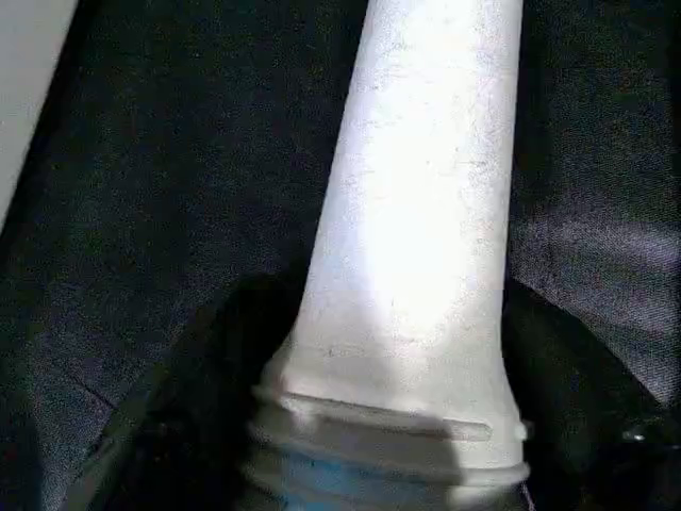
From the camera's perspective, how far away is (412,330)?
72 millimetres

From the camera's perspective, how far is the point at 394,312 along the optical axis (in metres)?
0.073

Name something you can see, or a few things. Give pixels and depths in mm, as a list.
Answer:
- leg (420, 214): 79 mm

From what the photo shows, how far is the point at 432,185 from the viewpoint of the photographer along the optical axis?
0.081 m

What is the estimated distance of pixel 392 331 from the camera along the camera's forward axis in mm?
72

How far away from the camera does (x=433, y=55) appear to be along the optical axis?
0.298ft
